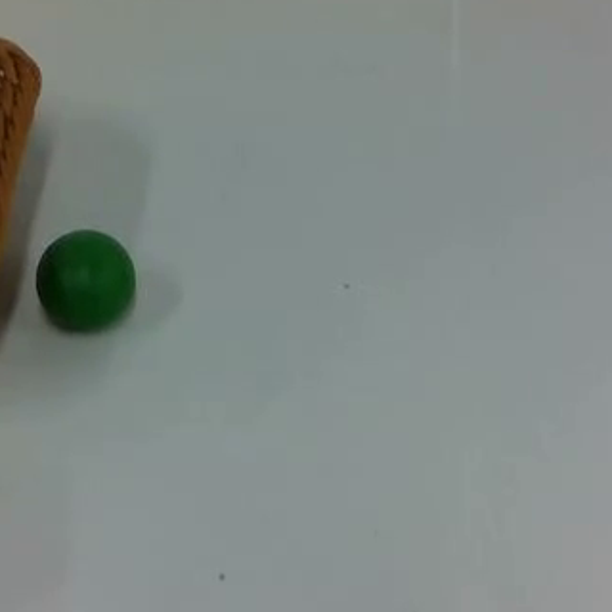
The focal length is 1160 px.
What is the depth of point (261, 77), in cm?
66.3
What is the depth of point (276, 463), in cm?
48.1
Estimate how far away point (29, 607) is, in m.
0.436
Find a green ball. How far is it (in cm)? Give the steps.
Position in the image: (87, 274)
Edges: (86, 230), (86, 329)
Size in the image = 329 - 230 = 99 px
True size: about 4.4 cm
Depth = focal length * true size / size in the image = 1160 * 4.4 / 99 = 51.6 cm
